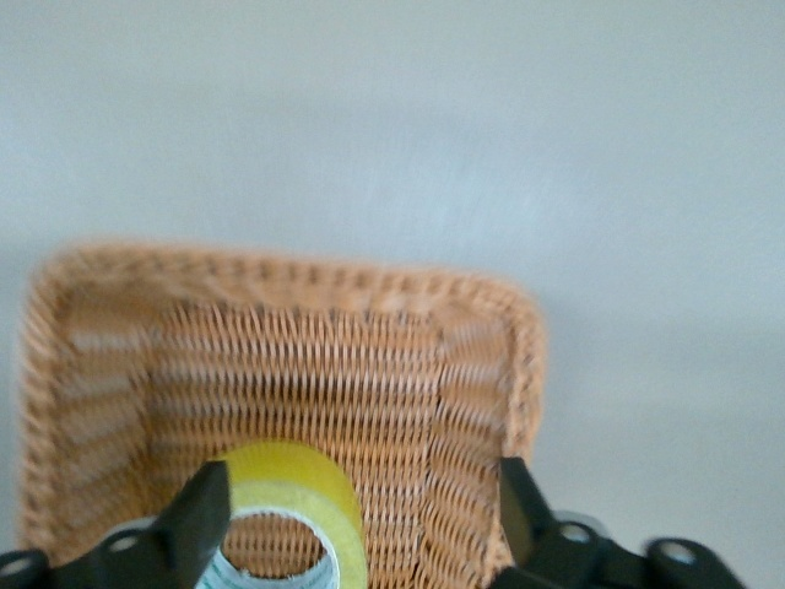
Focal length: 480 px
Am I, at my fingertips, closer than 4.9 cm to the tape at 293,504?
no
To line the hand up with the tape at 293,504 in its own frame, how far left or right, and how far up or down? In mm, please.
39 mm left, 52 mm down
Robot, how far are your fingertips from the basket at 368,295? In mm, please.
~95 mm
